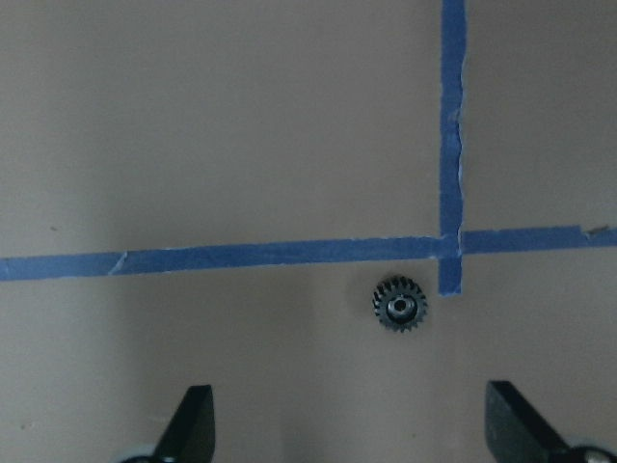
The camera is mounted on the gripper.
Which side would I find the gear on relative to my fingers, left or right? Answer: right
At what distance from the camera does the gear appear? Answer: 19.1 centimeters
Would the jaws have to travel up or down in the wrist-cam image to be aimed directly at the gear? Answer: up
